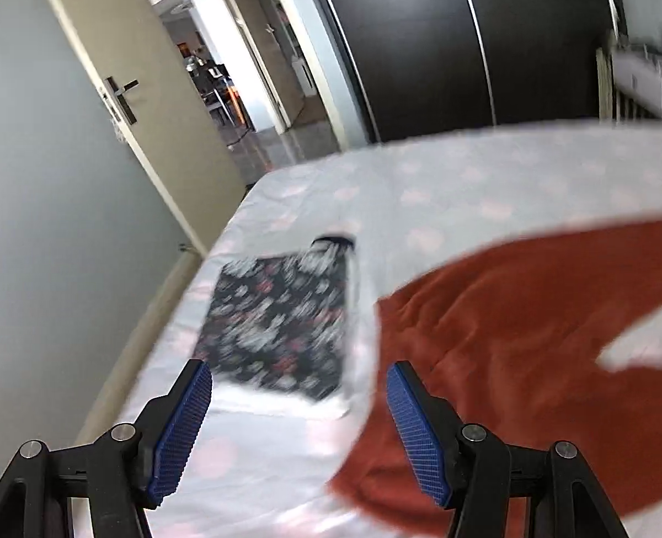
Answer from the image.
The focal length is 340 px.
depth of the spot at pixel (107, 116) Measured from the camera, the spot at pixel (107, 116) is 129.1 cm away.
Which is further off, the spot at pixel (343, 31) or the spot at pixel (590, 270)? Between the spot at pixel (343, 31) and the spot at pixel (590, 270), the more distant from the lens is the spot at pixel (343, 31).
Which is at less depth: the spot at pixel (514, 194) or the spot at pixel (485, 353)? For the spot at pixel (514, 194) versus the spot at pixel (485, 353), closer to the camera is the spot at pixel (485, 353).
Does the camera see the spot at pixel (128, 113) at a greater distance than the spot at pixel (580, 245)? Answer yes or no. yes
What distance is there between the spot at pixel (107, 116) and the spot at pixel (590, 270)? distance from the spot at pixel (107, 116) to the spot at pixel (590, 270) is roughly 188.8 cm
